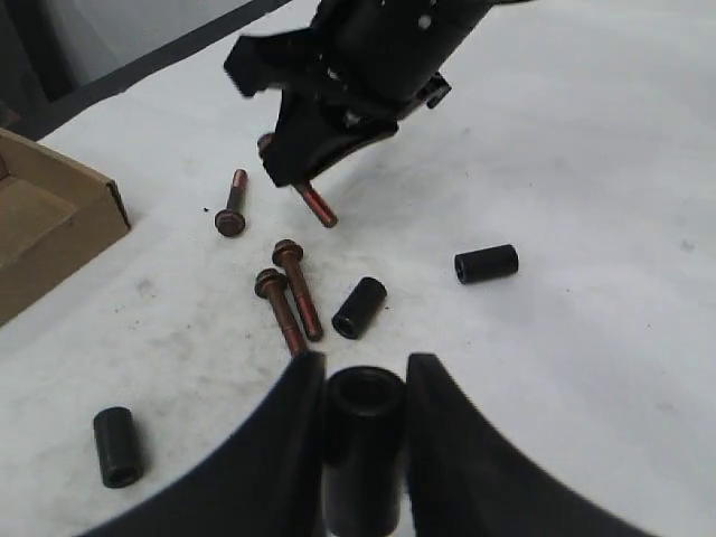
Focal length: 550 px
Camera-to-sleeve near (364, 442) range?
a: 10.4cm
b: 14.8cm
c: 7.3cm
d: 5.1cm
a: 10.4cm
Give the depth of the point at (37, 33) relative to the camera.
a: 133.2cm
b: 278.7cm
a: 133.2cm
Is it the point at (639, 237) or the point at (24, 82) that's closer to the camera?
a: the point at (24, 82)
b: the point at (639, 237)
b: the point at (639, 237)
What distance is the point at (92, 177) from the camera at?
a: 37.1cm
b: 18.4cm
a: 37.1cm
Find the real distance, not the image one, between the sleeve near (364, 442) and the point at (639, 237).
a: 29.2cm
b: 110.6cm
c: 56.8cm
a: 29.2cm
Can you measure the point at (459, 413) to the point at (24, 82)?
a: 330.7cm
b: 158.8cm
b: 158.8cm
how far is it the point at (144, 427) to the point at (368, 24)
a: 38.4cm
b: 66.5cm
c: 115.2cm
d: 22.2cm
d: 22.2cm
